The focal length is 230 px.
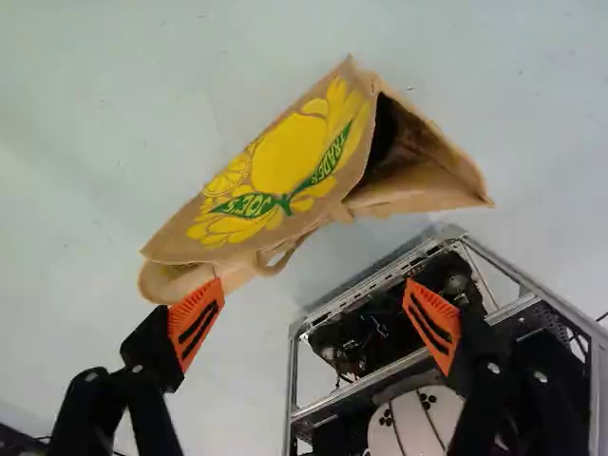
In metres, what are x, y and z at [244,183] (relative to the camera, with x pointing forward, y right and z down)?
(0.436, -0.131, -0.102)

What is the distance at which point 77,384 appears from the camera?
0.096m

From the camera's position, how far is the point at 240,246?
32.4 centimetres

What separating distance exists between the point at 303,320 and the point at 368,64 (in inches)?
26.05

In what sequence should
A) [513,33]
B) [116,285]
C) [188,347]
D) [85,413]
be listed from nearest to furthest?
[85,413], [188,347], [513,33], [116,285]

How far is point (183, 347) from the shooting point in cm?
12.6

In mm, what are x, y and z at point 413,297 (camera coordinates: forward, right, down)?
(166, 74, 45)

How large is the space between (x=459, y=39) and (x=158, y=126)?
0.653 metres

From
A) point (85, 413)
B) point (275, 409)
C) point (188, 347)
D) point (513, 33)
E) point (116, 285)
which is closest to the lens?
point (85, 413)

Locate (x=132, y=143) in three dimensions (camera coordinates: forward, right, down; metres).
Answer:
(0.502, -0.404, -0.208)

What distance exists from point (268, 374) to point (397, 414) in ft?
2.263

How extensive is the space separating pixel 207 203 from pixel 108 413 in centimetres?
38.8

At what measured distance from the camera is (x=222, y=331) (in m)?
0.775

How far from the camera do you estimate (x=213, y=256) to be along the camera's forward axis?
1.025 feet

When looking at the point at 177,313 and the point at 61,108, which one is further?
the point at 61,108

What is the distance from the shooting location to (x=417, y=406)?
0.333m

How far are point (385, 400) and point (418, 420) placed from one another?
84 mm

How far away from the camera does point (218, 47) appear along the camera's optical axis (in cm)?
43.4

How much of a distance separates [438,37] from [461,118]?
17.0 centimetres

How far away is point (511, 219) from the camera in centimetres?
63.5

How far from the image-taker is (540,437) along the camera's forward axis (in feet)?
0.259

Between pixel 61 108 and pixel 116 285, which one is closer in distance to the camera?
pixel 61 108
